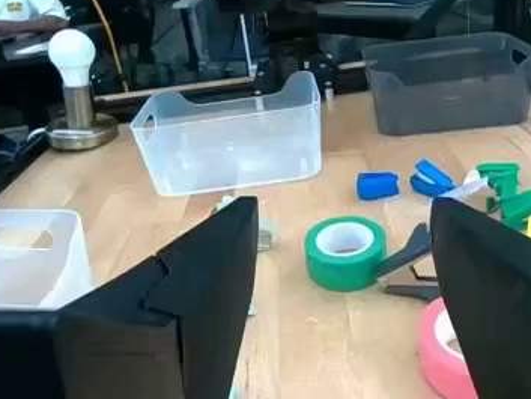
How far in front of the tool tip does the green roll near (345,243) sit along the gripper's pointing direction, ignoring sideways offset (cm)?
Something like 22.8 centimetres.
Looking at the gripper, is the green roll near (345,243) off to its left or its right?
Right, as far as I can tell.
